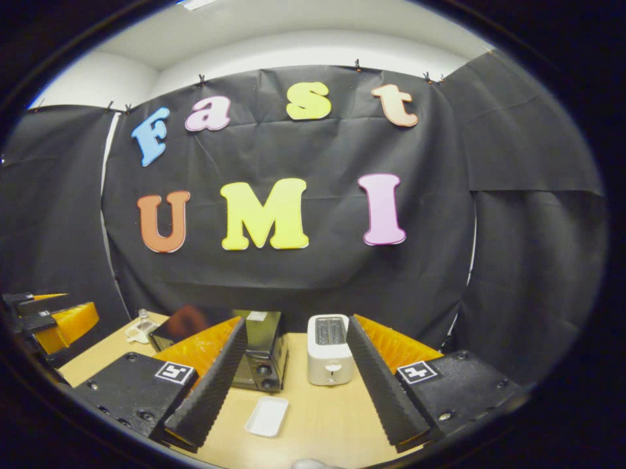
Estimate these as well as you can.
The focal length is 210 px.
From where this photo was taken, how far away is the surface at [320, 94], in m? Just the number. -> 0.769
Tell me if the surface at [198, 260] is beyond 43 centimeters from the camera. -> Yep.
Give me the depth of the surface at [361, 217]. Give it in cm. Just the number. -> 78.8
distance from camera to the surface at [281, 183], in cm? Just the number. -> 80.6
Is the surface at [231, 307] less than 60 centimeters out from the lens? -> Nope.
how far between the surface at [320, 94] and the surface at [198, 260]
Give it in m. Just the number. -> 1.038
